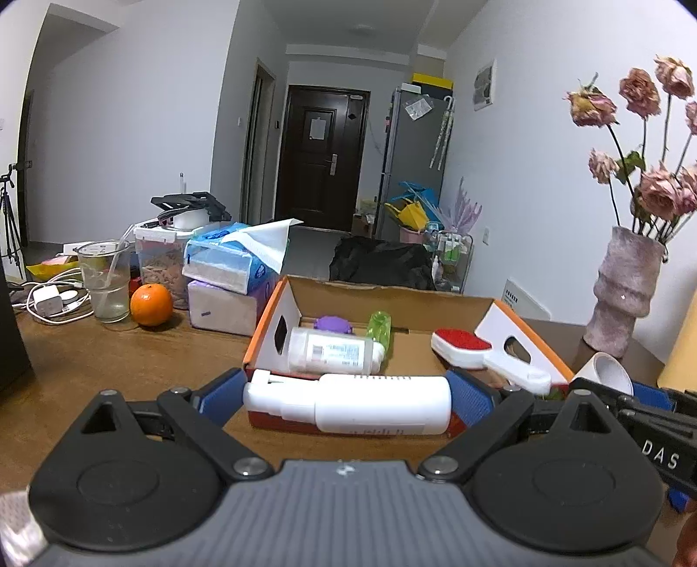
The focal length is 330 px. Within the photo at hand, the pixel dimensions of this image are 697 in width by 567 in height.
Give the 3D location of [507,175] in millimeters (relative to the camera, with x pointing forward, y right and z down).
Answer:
(1554, 878, -630)

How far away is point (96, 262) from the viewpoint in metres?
0.350

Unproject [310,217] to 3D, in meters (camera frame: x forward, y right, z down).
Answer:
(4.714, -0.543, -1.073)

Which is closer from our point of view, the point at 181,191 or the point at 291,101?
the point at 181,191

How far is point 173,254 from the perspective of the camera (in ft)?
1.394

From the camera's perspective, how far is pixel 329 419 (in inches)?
5.12

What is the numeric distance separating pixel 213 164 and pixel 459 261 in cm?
205.6

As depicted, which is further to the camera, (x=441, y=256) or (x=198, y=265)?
(x=441, y=256)

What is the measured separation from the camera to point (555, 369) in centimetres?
30.6

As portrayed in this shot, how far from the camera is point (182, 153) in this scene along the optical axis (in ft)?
7.551

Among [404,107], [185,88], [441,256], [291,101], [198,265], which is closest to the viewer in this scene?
[198,265]

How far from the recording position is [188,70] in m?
2.034

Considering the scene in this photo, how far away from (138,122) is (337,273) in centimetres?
237.7

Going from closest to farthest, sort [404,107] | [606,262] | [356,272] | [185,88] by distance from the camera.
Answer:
[606,262] < [356,272] < [185,88] < [404,107]

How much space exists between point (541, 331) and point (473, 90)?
7.479 ft

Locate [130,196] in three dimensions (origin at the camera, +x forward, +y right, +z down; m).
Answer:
(2.390, -1.963, -0.857)

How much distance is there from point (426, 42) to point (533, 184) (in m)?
2.650

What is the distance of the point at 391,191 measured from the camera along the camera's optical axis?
9.396 ft

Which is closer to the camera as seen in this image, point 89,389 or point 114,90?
point 89,389

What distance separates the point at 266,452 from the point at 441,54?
12.940 feet

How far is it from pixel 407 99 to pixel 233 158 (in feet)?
5.639

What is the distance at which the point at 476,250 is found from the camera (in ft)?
6.349

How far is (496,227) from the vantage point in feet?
5.477
